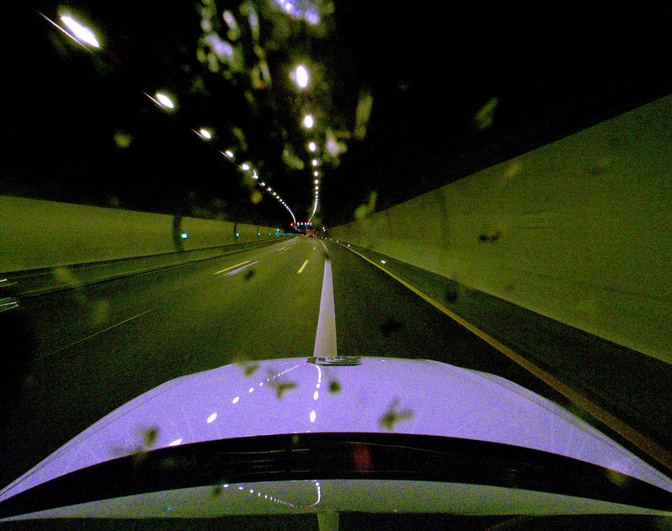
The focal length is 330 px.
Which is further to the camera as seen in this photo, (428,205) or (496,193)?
(428,205)

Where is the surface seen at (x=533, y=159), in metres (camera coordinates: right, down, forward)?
(3.65, -1.96, 6.08)

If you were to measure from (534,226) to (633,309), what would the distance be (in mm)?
2470

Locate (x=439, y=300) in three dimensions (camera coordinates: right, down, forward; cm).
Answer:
(225, 74, 749)

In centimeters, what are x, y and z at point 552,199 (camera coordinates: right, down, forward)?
(383, -117, 590)

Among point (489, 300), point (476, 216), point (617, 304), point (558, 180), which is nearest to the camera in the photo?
point (617, 304)

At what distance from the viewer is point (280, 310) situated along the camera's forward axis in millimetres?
6732

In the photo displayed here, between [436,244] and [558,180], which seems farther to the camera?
[436,244]

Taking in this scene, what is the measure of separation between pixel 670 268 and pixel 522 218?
10.2 ft

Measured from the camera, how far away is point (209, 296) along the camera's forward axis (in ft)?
27.0

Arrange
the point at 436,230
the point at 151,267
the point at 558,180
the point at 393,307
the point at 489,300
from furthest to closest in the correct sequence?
the point at 151,267
the point at 436,230
the point at 489,300
the point at 393,307
the point at 558,180

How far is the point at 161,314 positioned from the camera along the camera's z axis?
20.9 feet

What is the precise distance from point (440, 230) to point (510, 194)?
195 inches

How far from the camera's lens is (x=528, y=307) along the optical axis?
259 inches

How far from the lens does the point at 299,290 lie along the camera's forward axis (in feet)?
29.6

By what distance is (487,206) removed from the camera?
8370mm

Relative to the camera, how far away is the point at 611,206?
4.74 meters

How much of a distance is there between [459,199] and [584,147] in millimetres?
5072

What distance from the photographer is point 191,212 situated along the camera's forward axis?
3011 centimetres

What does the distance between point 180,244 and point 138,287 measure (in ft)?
67.6

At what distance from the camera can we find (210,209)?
1352 inches

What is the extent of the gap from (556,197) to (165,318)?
23.9 ft

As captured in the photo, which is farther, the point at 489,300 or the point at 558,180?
the point at 489,300
